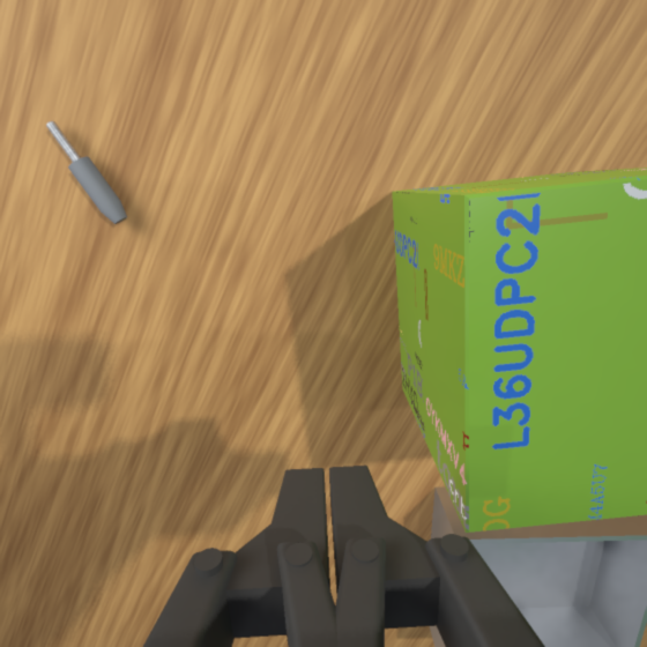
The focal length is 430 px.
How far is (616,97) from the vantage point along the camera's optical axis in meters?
0.18

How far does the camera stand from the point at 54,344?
0.691 ft

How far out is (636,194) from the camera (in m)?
0.10

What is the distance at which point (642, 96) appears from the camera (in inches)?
7.19

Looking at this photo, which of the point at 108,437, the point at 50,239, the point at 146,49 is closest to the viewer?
the point at 146,49

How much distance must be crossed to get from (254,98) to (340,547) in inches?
6.78

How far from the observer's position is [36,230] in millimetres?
194

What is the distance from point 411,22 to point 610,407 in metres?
0.16

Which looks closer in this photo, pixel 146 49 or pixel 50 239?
pixel 146 49

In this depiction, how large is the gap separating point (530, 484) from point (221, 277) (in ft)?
0.49

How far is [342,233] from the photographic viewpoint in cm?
19.7

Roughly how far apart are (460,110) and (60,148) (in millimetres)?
172

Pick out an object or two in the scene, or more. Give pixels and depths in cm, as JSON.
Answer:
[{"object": "plug", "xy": [90, 178], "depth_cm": 17.9}, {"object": "box", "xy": [528, 343], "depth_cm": 11.0}, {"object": "tray", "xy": [565, 575], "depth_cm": 25.9}]

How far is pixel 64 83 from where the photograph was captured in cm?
17.7

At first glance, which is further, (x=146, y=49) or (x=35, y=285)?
(x=35, y=285)

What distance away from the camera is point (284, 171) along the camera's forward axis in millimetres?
189

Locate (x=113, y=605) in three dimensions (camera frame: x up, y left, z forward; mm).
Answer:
(-173, 128, 262)

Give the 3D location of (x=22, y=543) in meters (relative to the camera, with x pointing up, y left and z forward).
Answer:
(-0.126, 0.173, 0.247)
